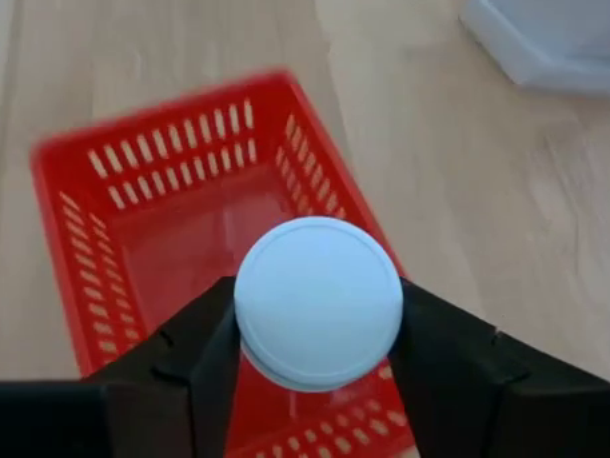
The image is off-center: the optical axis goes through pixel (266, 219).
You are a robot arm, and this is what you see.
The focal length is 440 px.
Using the camera axes x right, y down, z forward, what are the x, y, z coordinates of the pill bottle in mm?
[10, 16, 88]

